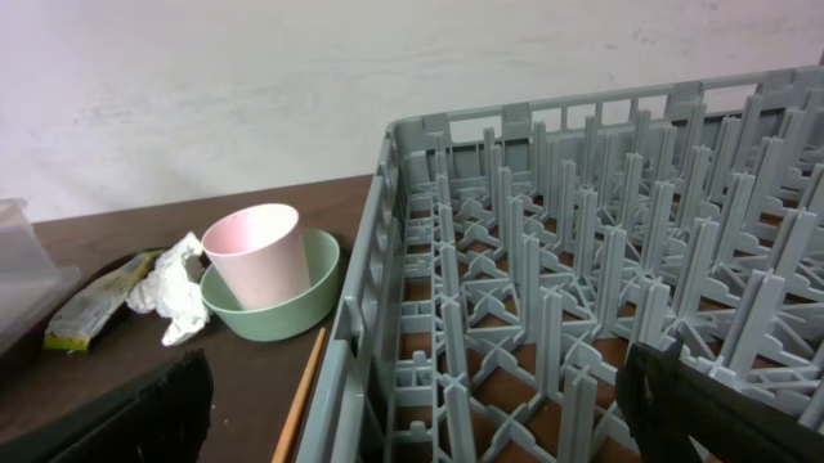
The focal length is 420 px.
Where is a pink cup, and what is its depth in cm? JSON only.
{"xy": [252, 252], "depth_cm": 29.6}
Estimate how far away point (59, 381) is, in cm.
34.0
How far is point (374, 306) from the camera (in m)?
0.256
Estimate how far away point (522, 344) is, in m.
0.301
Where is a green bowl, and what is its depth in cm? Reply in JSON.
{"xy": [278, 322], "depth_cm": 31.8}
